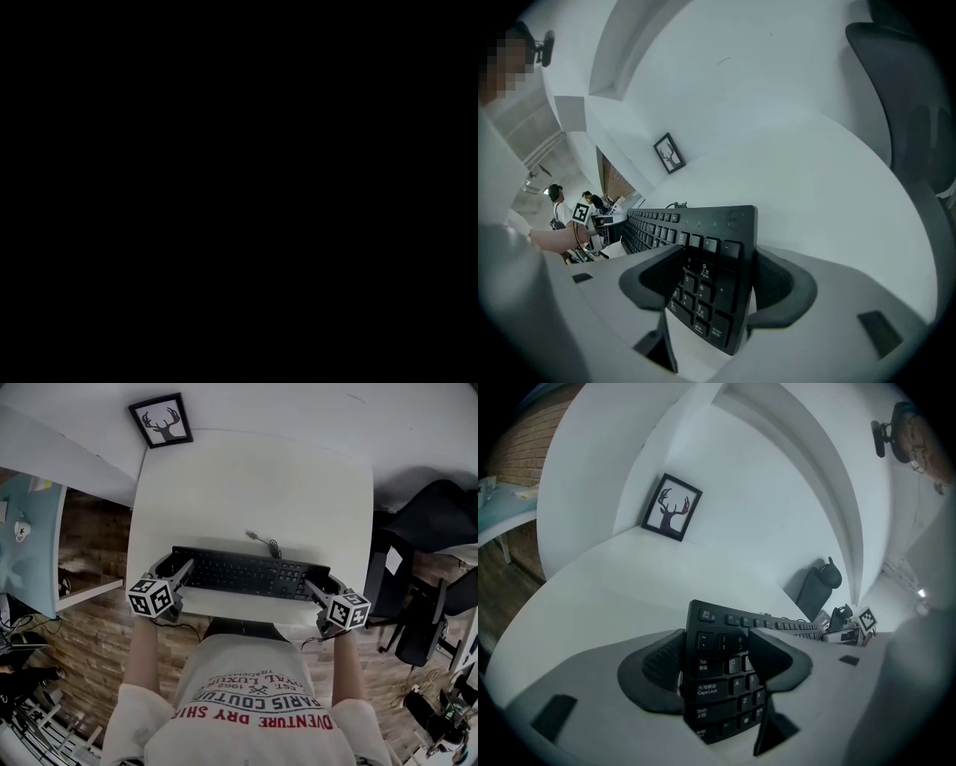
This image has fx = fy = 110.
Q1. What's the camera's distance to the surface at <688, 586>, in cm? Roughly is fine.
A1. About 22 centimeters.

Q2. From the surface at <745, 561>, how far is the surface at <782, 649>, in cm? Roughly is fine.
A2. 52 centimeters

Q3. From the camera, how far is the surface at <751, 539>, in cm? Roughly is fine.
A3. Around 50 centimeters.

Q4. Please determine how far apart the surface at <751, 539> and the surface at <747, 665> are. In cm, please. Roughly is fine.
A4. Approximately 50 centimeters.

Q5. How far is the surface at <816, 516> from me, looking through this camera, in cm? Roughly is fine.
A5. 49 centimeters.

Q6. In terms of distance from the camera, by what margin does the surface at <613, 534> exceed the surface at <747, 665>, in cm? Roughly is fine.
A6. The surface at <613, 534> is farther by 12 centimeters.

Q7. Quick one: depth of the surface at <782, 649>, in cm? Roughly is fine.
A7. It's roughly 6 centimeters from the lens.

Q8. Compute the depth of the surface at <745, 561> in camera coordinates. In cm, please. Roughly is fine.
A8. Close to 56 centimeters.

